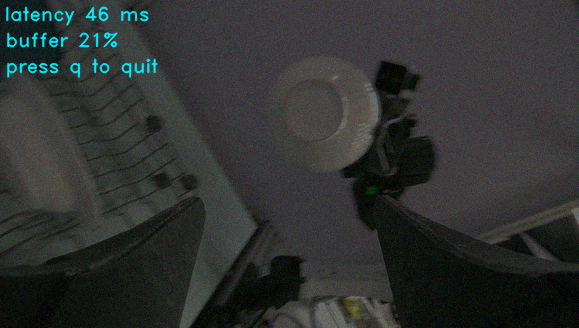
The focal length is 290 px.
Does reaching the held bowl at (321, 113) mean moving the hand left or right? Right
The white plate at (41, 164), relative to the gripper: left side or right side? Left
